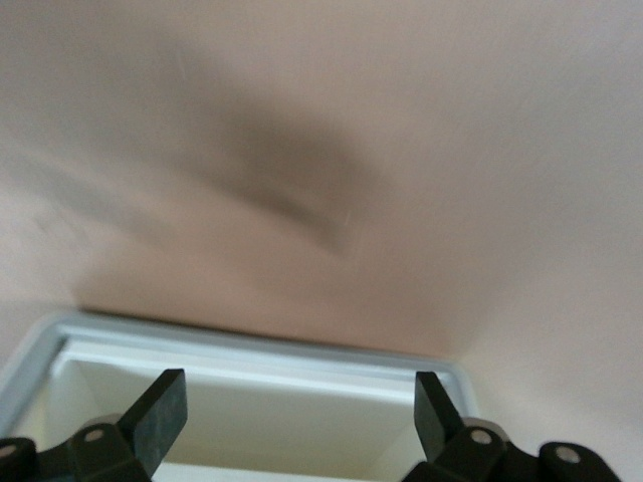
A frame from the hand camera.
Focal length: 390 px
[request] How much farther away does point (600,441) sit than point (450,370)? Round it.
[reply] It's 10 centimetres farther away.
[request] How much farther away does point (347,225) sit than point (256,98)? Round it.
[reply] It's 4 centimetres farther away.
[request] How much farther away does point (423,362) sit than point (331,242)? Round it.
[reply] It's 7 centimetres farther away.
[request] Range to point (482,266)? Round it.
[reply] About 21 centimetres from the camera.
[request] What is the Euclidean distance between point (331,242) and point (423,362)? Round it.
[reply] 12 centimetres
